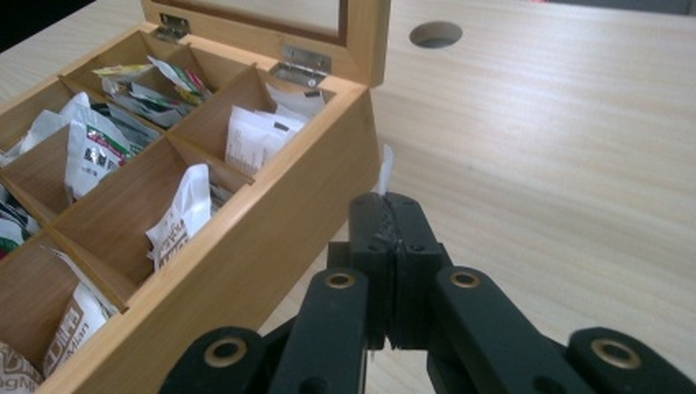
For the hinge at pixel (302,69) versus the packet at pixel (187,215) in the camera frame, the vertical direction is up.
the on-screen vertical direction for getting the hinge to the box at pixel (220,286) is down
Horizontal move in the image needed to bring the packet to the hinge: right.
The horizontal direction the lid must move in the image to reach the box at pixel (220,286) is left.
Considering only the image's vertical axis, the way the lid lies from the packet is up.
